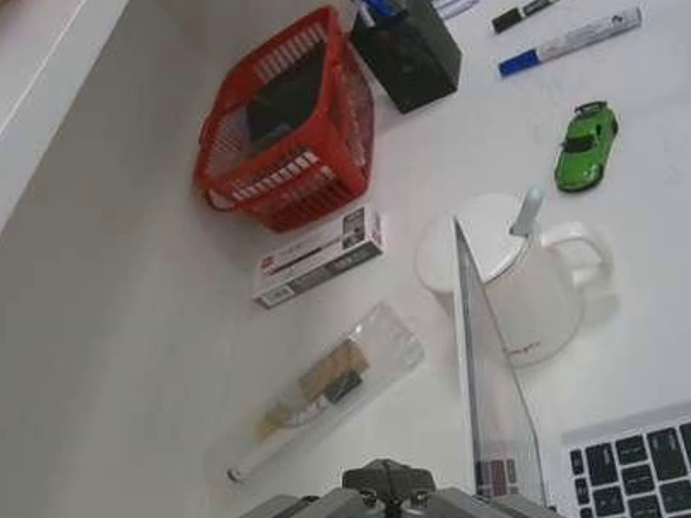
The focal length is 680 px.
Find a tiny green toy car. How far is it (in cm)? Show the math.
Pixel: (590, 135)
Endpoints: (565, 140), (608, 154)
Size in pixels = sqrt((608 - 565)^2 + (154 - 140)^2) = 45 px
Physical size ≈ 3.7 cm
Depth = focal length * physical size / size in pixels = 680 * 3.7 / 45 = 55.9 cm
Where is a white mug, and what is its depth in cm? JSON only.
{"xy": [532, 289], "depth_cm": 43.1}
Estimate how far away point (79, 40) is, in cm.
30.3
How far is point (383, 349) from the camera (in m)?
0.570
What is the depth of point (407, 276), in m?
0.612
